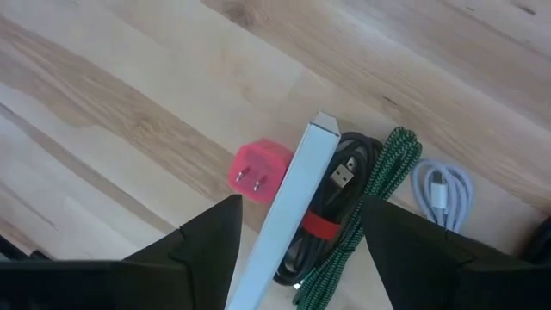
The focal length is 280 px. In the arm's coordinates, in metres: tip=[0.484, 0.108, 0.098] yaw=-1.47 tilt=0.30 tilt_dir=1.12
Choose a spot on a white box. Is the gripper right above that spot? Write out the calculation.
White box: pixel (288, 214)
Going straight down, the gripper lands at: (310, 190)
Gap right in the picture ≈ -0.009 m
Gap up in the picture ≈ -0.013 m
Picture right, in the arm's axes = (cos(yaw), sin(yaw)) = (cos(-1.47), sin(-1.47)) = (0.101, -0.995)
Picture up, in the arm's axes = (-sin(yaw), cos(yaw)) = (0.995, 0.101)
Move = gap right × picture right + gap up × picture up = -0.009 × (0.101, -0.995) + (-0.013) × (0.995, 0.101) = (-0.014, 0.008) m
Target = tip + move = (0.484, 0.108) + (-0.014, 0.008) = (0.470, 0.116) m
Length of the move = √((-0.014)² + 0.008²) = 0.016 m
Lined up (within 0.02 m)? 0.016 < 0.02, so yes
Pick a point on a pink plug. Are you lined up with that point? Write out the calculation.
Pink plug: pixel (259, 169)
Going straight down, the gripper lands at: (310, 190)
Gap right in the picture ≈ -0.039 m
Gap up in the picture ≈ -0.005 m (as if seen from straight overhead; perspective puts the point's pixel above the landing spot)
Picture right, in the arm's axes = (cos(yaw), sin(yaw)) = (cos(-1.47), sin(-1.47)) = (0.101, -0.995)
Picture up, in the arm's axes = (-sin(yaw), cos(yaw)) = (0.995, 0.101)
Move = gap right × picture right + gap up × picture up = -0.039 × (0.101, -0.995) + (-0.005) × (0.995, 0.101) = (-0.009, 0.038) m
Target = tip + move = (0.484, 0.108) + (-0.009, 0.038) = (0.475, 0.146) m
Length of the move = √((-0.009)² + 0.038²) = 0.039 m
Lined up (within 0.02 m)? 0.039 ≥ 0.02, so no
